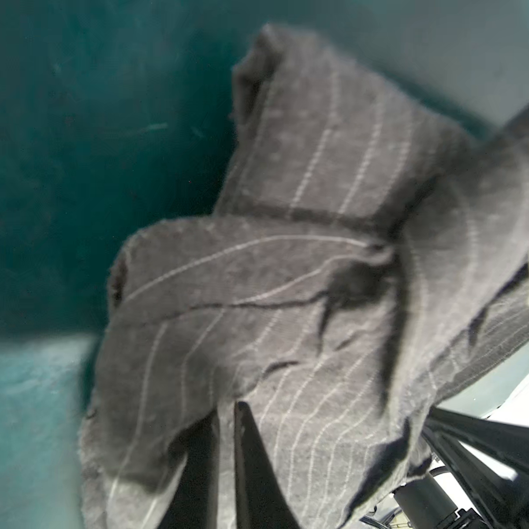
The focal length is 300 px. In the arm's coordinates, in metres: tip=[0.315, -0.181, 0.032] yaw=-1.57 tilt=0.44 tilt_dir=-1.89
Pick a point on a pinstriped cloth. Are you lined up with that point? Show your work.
Pinstriped cloth: pixel (329, 303)
Going straight down, the gripper lands at: (196, 366)
Offset right in the picture: about 0.027 m
Offset up in the picture: about 0.044 m
Picture right, in the arm's axes = (cos(yaw), sin(yaw)) = (cos(-1.57), sin(-1.57)) = (0.001, -1.000)
Picture up, in the arm's axes = (-sin(yaw), cos(yaw)) = (1.000, 0.001)
Move = offset right * picture right + offset up * picture up = 0.027 * (0.001, -1.000) + 0.044 * (1.000, 0.001) = (0.044, -0.027) m
Goal = tip + move = (0.315, -0.181) + (0.044, -0.027) = (0.359, -0.208) m
Length of the move = sqrt(0.044^2 + (-0.027)^2) = 0.052 m
Lined up (within 0.02 m)? 0.052 >= 0.02, so no
